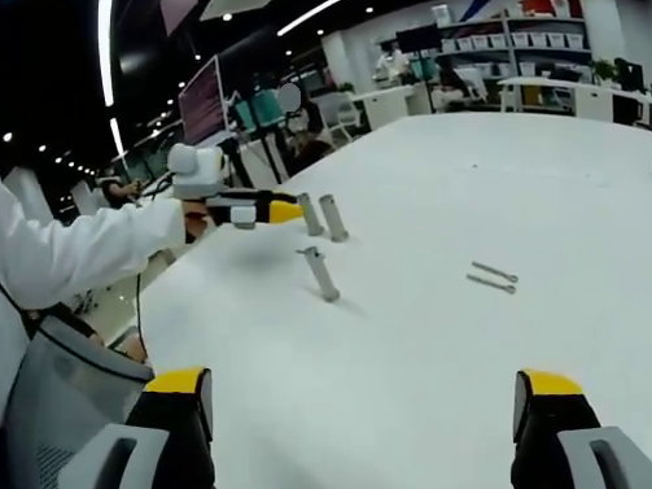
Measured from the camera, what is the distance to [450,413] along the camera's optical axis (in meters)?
0.146

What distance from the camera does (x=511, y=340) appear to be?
0.555 feet

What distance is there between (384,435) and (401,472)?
31 mm

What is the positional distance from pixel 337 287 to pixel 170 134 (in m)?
5.512

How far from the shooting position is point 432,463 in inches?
4.77

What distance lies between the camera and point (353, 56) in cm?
495.8

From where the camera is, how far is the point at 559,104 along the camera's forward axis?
2.568 meters

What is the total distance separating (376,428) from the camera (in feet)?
0.516

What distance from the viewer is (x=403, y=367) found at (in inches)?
7.52

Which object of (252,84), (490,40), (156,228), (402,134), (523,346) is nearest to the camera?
(523,346)

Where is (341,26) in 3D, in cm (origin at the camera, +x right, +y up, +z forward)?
(21.2, 474.0, 463.3)

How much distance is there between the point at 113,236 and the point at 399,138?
75.9 centimetres

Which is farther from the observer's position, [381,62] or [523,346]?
[381,62]

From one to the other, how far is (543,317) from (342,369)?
0.175 m

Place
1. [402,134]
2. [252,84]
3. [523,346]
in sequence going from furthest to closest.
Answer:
[252,84] → [402,134] → [523,346]

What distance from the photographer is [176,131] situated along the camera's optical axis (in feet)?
14.548

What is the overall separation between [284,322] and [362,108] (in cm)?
366.0

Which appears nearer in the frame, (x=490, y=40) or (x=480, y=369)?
(x=480, y=369)

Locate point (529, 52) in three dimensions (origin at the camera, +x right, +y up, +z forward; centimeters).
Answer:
(321.7, 323.7, 275.5)

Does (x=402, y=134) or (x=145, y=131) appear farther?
(x=145, y=131)

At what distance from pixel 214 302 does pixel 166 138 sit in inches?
211.29

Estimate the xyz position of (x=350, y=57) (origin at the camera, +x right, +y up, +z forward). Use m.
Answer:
(0.441, 4.058, 5.001)

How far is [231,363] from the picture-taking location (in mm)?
254
